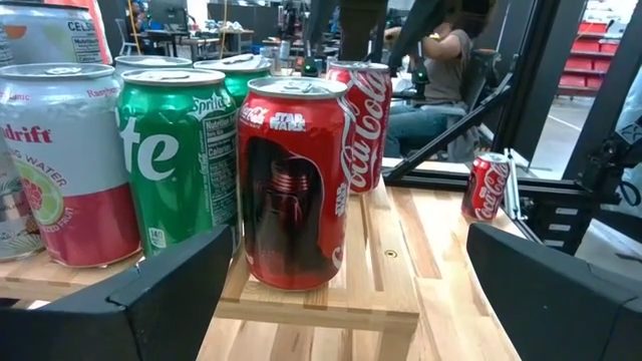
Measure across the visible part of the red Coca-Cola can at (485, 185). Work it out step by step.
True size ≈ 6.2 cm
Edge pixels: (469, 181), (503, 191)
Size in the image = √((503 - 469)² + (191 - 181)²) = 35 px
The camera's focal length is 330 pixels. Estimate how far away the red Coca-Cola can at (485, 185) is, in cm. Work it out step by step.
Distance = focal length · true size / size in the image = 330 · 6.2 / 35 = 58.5 cm
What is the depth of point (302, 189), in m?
0.163
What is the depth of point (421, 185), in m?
0.754
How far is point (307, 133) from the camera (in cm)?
15.2
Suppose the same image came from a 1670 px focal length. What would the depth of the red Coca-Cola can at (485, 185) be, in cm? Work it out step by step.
Distance = focal length · true size / size in the image = 1670 · 6.2 / 35 = 295.8 cm
